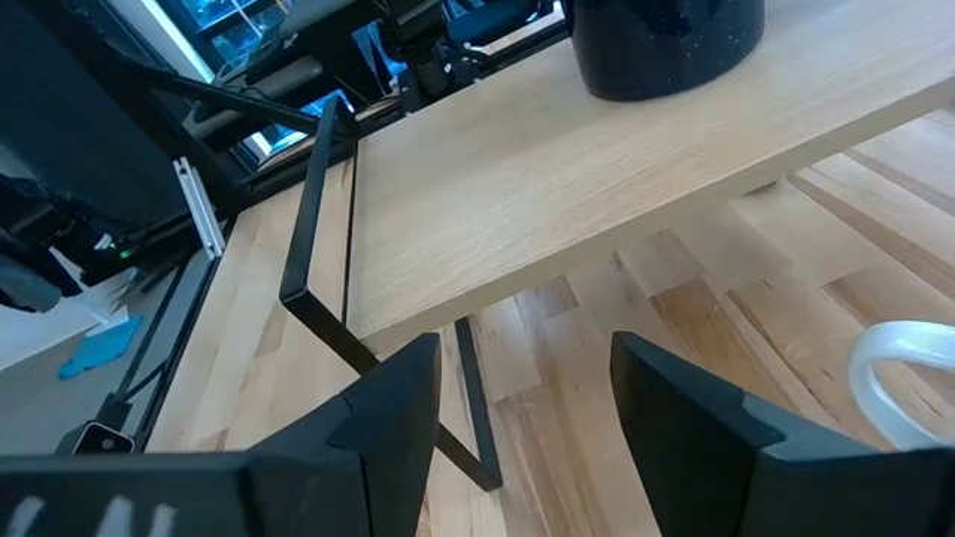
Were this image turned on its side clockwise, would the handle be shown below or above the black mug? Format: JSON
Answer: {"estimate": "below"}
In standard image coordinates, is the x value of the black mug less than half the image width? Format: JSON
Answer: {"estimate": "no"}
